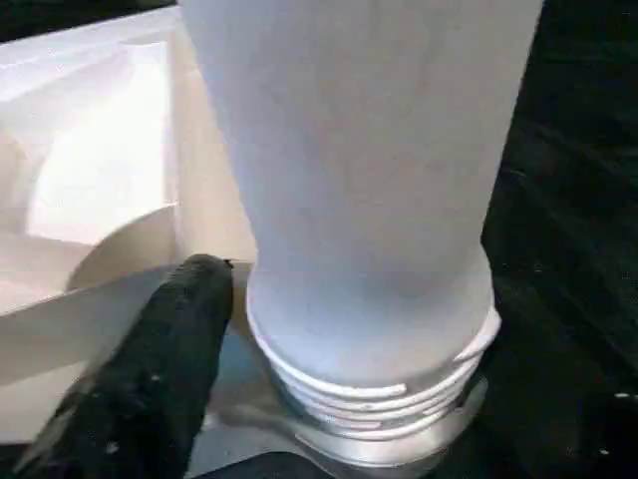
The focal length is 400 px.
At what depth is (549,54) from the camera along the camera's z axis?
22.5 centimetres

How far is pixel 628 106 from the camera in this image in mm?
181

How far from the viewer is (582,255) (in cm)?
13.1

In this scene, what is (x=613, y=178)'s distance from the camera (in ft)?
0.502

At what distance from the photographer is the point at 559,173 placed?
0.159 m

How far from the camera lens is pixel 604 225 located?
138 mm

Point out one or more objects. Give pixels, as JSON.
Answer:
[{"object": "upright leg", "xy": [360, 169]}]

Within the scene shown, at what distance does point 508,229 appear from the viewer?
0.143 m
